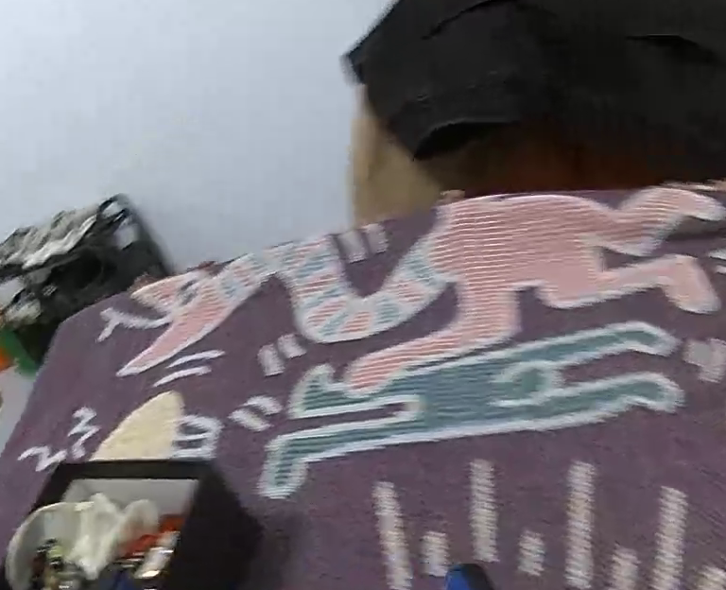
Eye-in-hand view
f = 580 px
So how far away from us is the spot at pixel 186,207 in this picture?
182.5 cm
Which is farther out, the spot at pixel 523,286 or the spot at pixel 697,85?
the spot at pixel 697,85
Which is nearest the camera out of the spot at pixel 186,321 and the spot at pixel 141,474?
the spot at pixel 141,474
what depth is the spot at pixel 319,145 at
168.5 cm
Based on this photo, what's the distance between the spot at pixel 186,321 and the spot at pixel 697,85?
51.3 cm
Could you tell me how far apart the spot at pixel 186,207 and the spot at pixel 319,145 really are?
48.5 cm
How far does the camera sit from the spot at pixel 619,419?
26.3 cm
